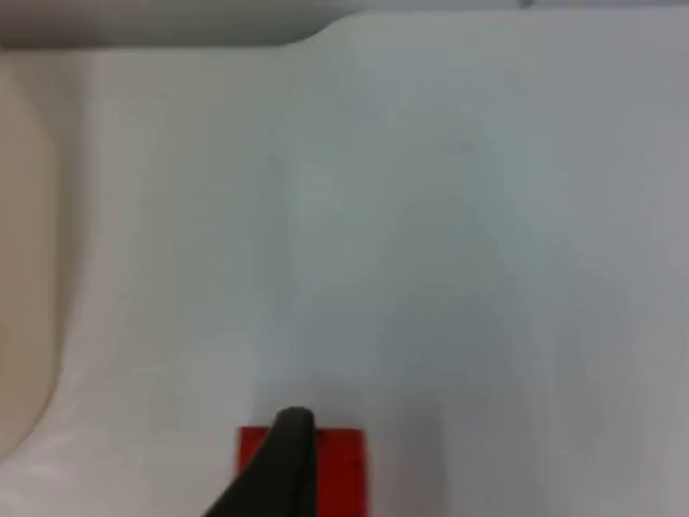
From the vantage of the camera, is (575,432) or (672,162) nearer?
(575,432)

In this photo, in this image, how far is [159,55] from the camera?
1.359 ft

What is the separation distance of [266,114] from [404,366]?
175mm

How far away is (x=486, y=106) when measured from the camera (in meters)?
0.383

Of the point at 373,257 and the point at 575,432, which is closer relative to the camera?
the point at 575,432

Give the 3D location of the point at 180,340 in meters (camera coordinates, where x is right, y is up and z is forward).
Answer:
(-0.080, -0.031, 0.323)

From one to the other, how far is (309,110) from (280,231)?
84 mm

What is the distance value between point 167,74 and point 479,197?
20.5 cm

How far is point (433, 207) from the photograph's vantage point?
0.352 m

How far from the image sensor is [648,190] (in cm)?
35.1

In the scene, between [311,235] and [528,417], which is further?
[311,235]

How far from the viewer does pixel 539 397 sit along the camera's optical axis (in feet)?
0.986

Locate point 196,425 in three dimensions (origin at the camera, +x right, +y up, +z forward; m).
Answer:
(-0.067, -0.068, 0.302)

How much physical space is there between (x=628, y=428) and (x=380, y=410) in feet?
0.358

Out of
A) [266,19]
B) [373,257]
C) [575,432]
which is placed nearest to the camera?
[575,432]

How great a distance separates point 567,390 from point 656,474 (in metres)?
0.049

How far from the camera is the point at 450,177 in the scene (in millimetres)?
361

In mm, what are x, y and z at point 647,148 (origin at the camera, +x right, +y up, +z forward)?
(167, 71, 364)

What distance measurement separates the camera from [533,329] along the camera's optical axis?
317mm

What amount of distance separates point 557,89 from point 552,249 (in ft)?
0.357

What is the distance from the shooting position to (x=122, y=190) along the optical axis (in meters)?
0.367

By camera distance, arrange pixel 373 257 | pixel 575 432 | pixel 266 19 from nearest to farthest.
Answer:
pixel 575 432 < pixel 373 257 < pixel 266 19

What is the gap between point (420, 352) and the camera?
1.029 ft
